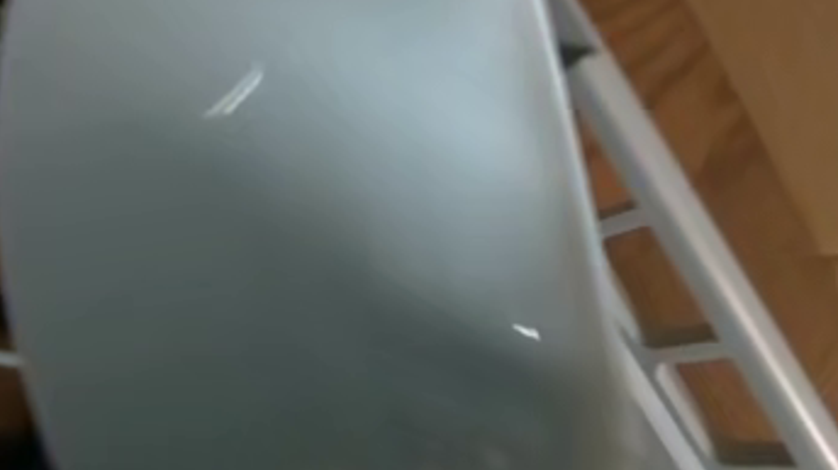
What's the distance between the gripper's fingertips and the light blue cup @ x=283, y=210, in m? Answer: 0.043 m
